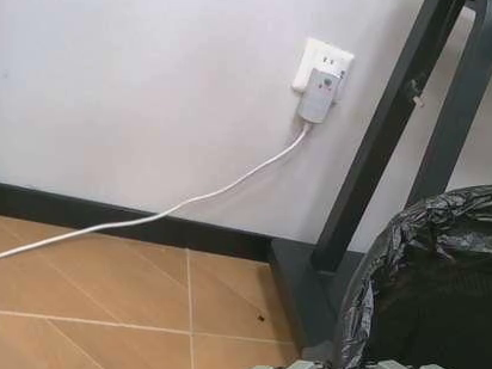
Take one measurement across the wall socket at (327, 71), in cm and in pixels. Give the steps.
Physical size ≈ 8.1 cm
Opposite edges: (301, 63), (346, 78)
Size in pixels = √((346 − 301)² + (78 − 63)²) = 47 px
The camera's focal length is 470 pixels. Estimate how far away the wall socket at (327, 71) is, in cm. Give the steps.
Distance = focal length × physical size ÷ size in pixels = 470 × 8.1 ÷ 47 = 81.0 cm
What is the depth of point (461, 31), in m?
0.806
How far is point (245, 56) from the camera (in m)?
0.744
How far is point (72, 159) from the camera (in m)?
0.771
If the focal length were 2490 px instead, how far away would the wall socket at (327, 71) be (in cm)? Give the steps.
Distance = focal length × physical size ÷ size in pixels = 2490 × 8.1 ÷ 47 = 429.1 cm
